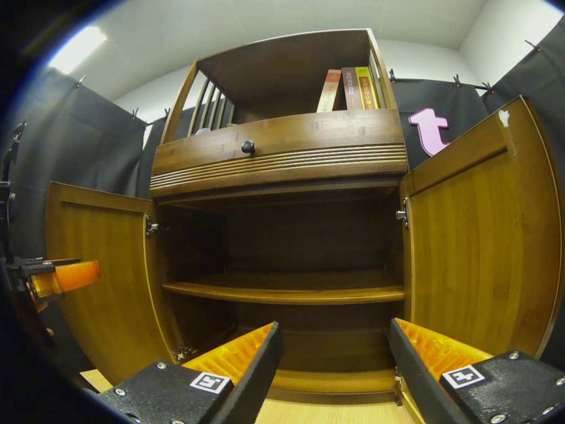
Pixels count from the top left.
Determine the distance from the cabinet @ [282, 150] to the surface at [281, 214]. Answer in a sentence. The direct distance between the cabinet @ [282, 150] and the surface at [281, 214] works out to 40.5 centimeters.
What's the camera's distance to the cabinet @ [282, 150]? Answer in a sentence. In camera coordinates, the cabinet @ [282, 150] has a depth of 41.3 centimeters.
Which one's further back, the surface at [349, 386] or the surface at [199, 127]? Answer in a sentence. Measured from the camera, the farther of the surface at [349, 386] and the surface at [199, 127] is the surface at [199, 127].
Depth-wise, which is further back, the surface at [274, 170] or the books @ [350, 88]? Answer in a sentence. Between the surface at [274, 170] and the books @ [350, 88], the one lying at greater depth is the books @ [350, 88].
